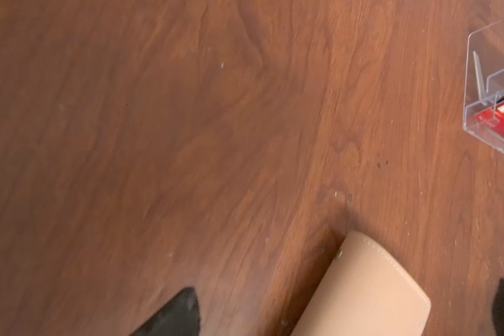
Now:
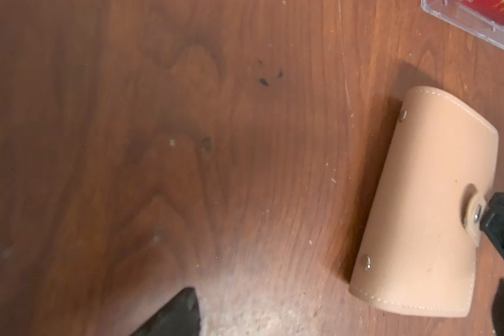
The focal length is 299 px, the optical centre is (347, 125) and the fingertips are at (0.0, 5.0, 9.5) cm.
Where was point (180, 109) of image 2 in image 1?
[341, 176]
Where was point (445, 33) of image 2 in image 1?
[476, 145]
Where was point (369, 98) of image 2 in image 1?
[431, 183]
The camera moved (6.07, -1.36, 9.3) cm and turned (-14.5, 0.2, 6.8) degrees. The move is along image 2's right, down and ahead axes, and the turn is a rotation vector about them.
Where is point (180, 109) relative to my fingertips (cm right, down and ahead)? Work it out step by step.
Same point in image 1: (341, 176)
Lens distortion: small
Without the rotation = (341, 176) rotated by (14.5, -0.2, -6.8) degrees = (342, 100)
Disparity in x = 342 - 180 = 162 px
Pixels from centre = 342 - 347 = -5 px
Depth = (focal length × move right - pixels from centre × move ahead) / disparity = (299 × 6.07 - (-5) × 9.3) / 162 = (1814.93 - (-46.5)) / 162 = 1861.43 / 162 = 11.5 cm
Right of the camera = (x - centre x) × depth / focal length = (180 - 347) × 11.5 / 299 = -6.4 cm
Down from the camera = (y - centre y) × depth / focal length = (109 - 125) × 11.5 / 299 = -0.6 cm
From the fingertips = (right, down, depth) - fingertips = (-6.4, -0.6, 11.5) - (0.0, 5.0, 9.5) = (-6.4, -5.6, 2.0) cm
Between the fingers? no
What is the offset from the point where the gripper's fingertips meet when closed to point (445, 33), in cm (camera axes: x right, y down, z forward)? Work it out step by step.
Same point in image 1: (476, 145)
Lens distortion: small
Without the rotation = (476, 145) rotated by (14.5, -0.2, -6.8) degrees = (474, 53)
Disparity in x = 474 - 445 = 29 px
Pixels from centre = 474 - 347 = 127 px
Depth = (focal length × move right - pixels from centre × move ahead) / disparity = (299 × 6.07 - 127 × 9.3) / 29 = (1814.93 - 1181.1) / 29 = 633.83 / 29 = 21.9 cm
Right of the camera ≈ 7.2 cm
Down from the camera ≈ -6.4 cm
From the fingertips = (right, down, depth) - fingertips = (7.2, -6.4, 21.9) - (0.0, 5.0, 9.5) = (7.2, -11.4, 12.4) cm
Between the fingers? no
